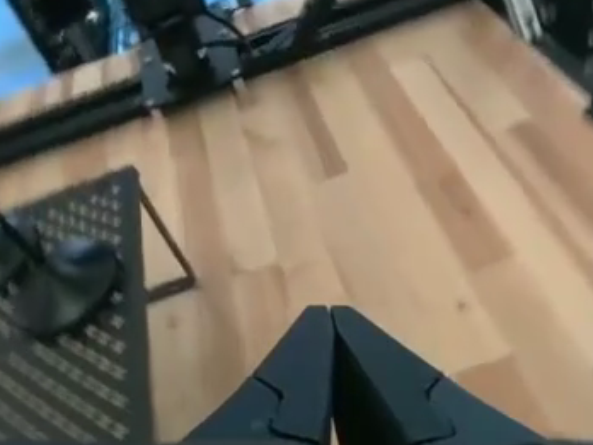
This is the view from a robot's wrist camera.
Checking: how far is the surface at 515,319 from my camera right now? 402 mm, roughly.
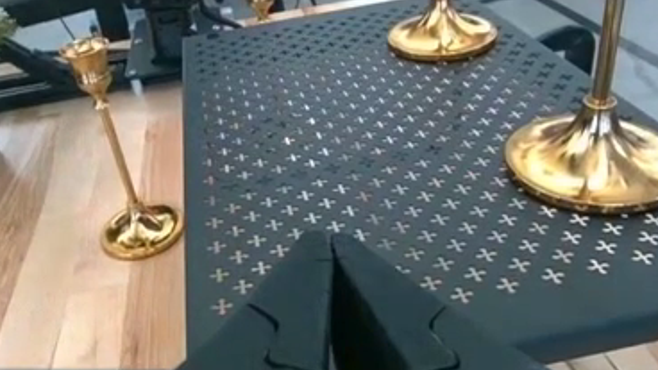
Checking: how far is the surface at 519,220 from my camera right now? 232 mm, roughly.
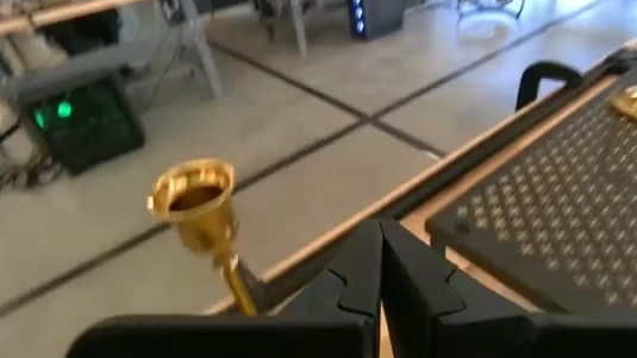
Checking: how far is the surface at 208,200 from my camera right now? 144 mm, roughly.
